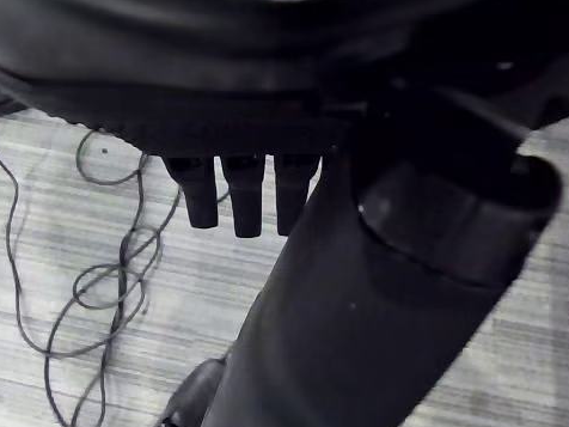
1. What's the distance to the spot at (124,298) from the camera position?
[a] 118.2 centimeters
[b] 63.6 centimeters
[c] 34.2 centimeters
[b]
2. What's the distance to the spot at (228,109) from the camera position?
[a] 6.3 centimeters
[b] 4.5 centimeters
[a]
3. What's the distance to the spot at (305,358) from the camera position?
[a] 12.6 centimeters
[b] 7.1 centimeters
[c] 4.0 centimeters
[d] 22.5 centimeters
[b]
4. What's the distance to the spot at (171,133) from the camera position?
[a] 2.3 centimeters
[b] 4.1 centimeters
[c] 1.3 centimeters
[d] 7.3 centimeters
[d]
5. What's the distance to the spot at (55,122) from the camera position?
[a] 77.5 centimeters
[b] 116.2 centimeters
[a]
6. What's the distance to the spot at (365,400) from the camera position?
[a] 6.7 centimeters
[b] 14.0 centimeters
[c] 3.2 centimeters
[a]
